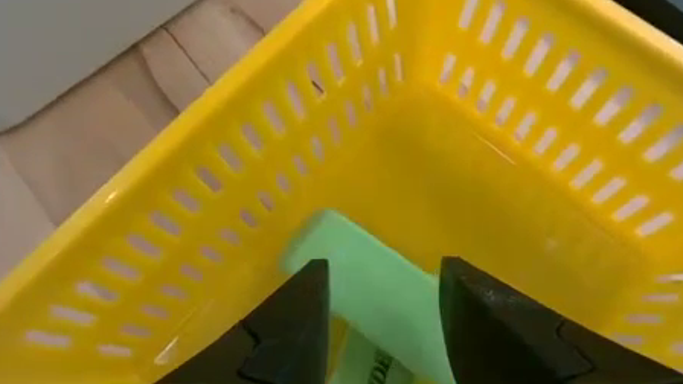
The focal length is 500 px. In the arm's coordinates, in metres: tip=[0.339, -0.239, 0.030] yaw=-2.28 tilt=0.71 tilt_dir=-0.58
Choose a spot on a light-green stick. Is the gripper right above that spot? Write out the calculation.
Light-green stick: pixel (365, 329)
Where the gripper would land: (395, 291)
Offset right in the image ≈ -0.008 m
Offset up in the image ≈ -0.008 m
Image right, in the arm's axes = (cos(yaw), sin(yaw)) = (cos(-2.28), sin(-2.28)) = (-0.651, -0.759)
Image up, in the arm's axes = (-sin(yaw), cos(yaw)) = (0.759, -0.651)
Move = offset right × image right + offset up × image up = -0.008 × (-0.651, -0.759) + (-0.008) × (0.759, -0.651) = (-0.001, 0.011) m
New position = tip + move = (0.339, -0.239) + (-0.001, 0.011) = (0.338, -0.228) m
Length of the move = √((-0.001)² + 0.011²) = 0.011 m
Lined up (within 0.02 m)? 0.011 < 0.02, so yes
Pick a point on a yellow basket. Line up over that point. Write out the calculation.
Yellow basket: pixel (578, 159)
Where the gripper would land: (395, 291)
Offset right in the image ≈ 0.050 m
Offset up in the image ≈ 0.036 m
Image right, in the arm's axes = (cos(yaw), sin(yaw)) = (cos(-2.28), sin(-2.28)) = (-0.651, -0.759)
Image up, in the arm's axes = (-sin(yaw), cos(yaw)) = (0.759, -0.651)
Move = offset right × image right + offset up × image up = 0.050 × (-0.651, -0.759) + 0.036 × (0.759, -0.651) = (-0.005, -0.061) m
New position = tip + move = (0.339, -0.239) + (-0.005, -0.061) = (0.334, -0.300) m
Length of the move = √((-0.005)² + (-0.061)²) = 0.061 m
Lined up to begin with (within 0.02 m)? 0.061 ≥ 0.02, so no
